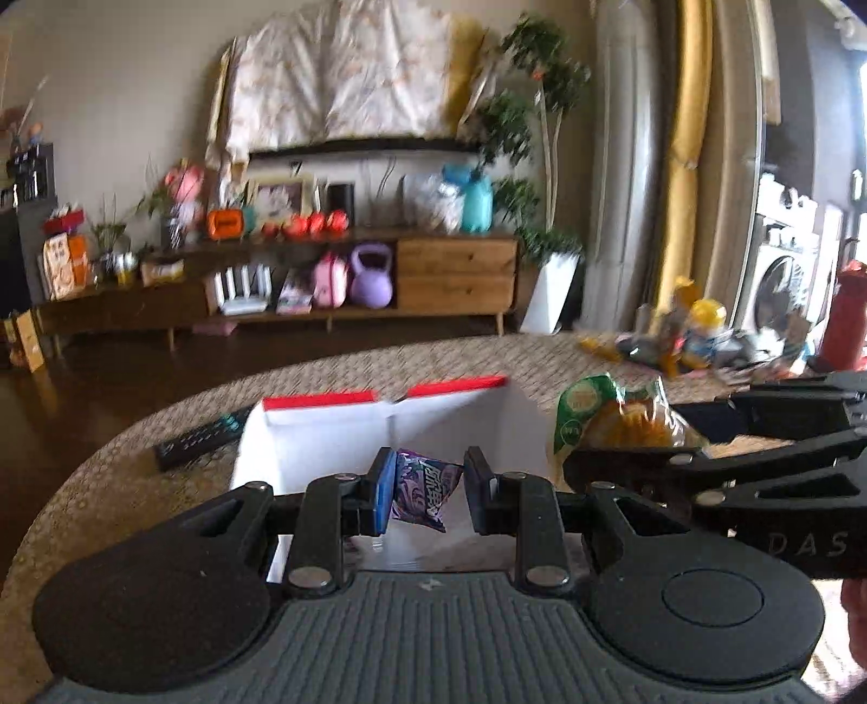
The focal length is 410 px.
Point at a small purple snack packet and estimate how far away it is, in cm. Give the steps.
Location: (424, 485)
Edge pixels: (412, 524), (430, 458)
Size in pixels = sqrt((430 - 412)^2 + (524 - 458)^2) = 68 px
Real size: about 2.4 cm
Depth = focal length * real size / size in pixels = 410 * 2.4 / 68 = 14.5 cm
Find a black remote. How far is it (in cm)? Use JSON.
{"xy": [201, 436], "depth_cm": 38.2}
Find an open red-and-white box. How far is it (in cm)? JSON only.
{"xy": [325, 434], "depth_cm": 31.2}
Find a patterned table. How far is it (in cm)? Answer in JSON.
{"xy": [136, 477], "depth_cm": 33.3}
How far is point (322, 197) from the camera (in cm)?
170.0
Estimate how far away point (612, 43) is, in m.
1.207
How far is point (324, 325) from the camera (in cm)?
183.5
